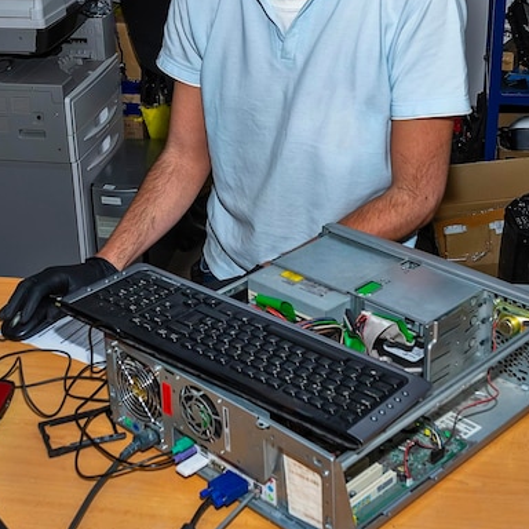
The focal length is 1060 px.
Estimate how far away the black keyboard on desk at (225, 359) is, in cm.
110.4
